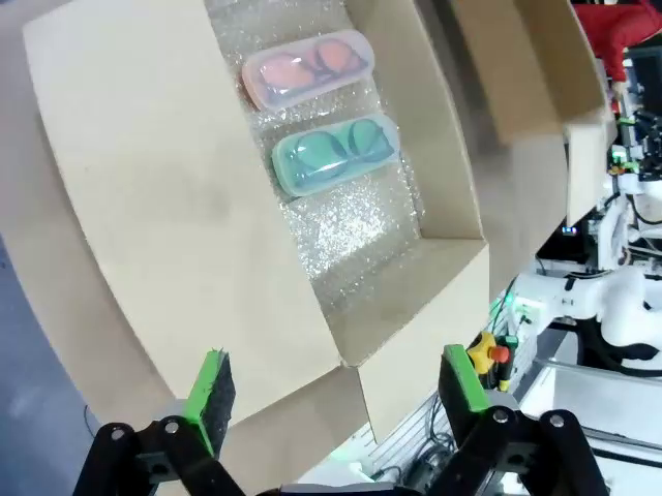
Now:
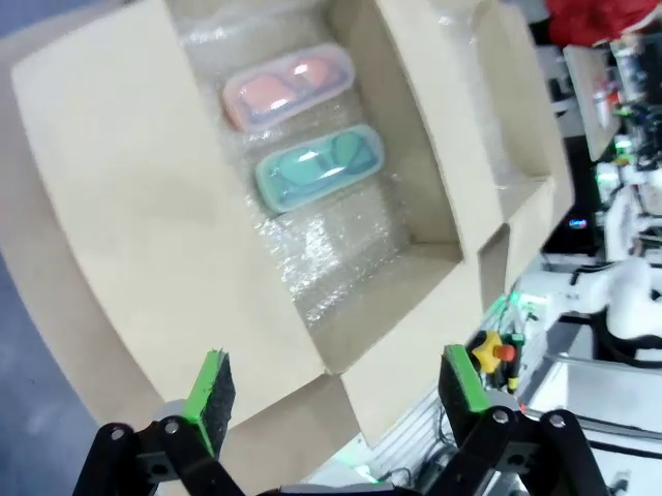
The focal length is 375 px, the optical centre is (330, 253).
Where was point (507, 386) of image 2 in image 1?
[498, 388]
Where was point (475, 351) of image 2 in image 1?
[470, 352]
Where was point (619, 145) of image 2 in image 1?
[615, 154]
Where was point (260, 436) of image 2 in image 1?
[261, 430]
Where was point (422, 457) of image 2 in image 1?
[412, 455]
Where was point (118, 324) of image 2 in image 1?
[124, 306]
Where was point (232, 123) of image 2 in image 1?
[251, 101]
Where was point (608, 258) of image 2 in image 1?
[600, 266]
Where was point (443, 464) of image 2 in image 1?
[433, 463]
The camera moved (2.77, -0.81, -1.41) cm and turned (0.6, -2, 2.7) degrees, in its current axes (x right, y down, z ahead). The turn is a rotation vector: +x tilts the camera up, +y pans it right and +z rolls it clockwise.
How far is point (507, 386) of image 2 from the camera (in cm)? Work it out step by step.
Same point in image 1: (498, 388)
Lens distortion: too large to triangulate
Depth by eye ≈ 96.8 cm
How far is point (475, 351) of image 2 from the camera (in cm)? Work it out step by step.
Same point in image 1: (470, 352)
Lens distortion: too large to triangulate
Depth by eye ≈ 83.5 cm
